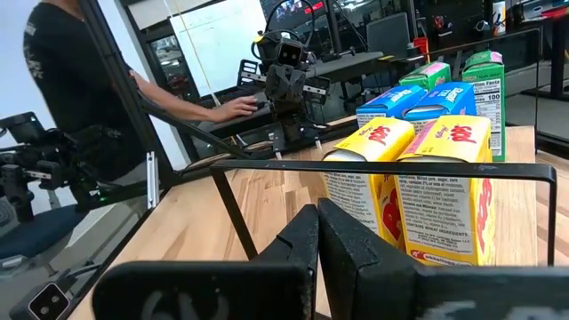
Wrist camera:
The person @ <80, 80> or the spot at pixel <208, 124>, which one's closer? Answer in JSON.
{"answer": "person @ <80, 80>"}

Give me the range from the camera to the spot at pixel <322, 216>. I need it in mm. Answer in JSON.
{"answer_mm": 89}

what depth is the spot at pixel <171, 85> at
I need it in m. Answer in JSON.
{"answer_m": 3.662}

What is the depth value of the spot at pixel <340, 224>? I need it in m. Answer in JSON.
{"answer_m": 0.081}

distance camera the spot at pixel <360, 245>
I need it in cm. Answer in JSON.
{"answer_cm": 6.7}

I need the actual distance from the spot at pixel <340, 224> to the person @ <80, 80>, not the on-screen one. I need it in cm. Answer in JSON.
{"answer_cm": 95.4}

